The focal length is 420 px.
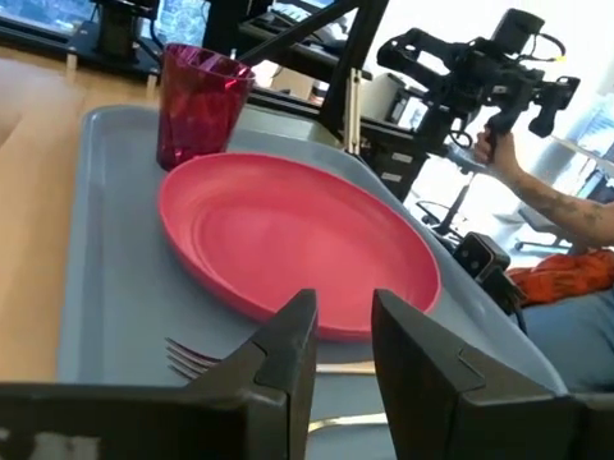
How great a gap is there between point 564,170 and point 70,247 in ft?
10.260

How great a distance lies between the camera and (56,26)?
0.615 meters

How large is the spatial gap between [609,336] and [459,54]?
577 millimetres

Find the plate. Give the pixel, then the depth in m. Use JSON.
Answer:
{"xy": [301, 243], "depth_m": 0.384}

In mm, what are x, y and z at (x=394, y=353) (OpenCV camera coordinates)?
(17, 24, 82)

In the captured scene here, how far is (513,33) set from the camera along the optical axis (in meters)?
0.684

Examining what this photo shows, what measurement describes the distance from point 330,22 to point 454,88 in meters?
0.266

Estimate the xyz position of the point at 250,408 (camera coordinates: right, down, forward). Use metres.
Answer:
(-0.005, 0.016, 0.038)

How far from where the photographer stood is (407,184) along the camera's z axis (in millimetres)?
832

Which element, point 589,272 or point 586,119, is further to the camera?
point 586,119

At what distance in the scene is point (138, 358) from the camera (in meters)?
0.230

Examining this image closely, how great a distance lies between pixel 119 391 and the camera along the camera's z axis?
35 mm

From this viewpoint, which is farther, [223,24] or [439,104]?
[223,24]

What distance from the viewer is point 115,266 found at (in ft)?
0.923

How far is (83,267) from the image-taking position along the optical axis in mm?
251

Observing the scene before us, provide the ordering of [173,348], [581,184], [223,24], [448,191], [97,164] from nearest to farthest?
[173,348]
[97,164]
[223,24]
[448,191]
[581,184]

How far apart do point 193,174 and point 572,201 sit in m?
0.716

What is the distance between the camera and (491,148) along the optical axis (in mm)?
748
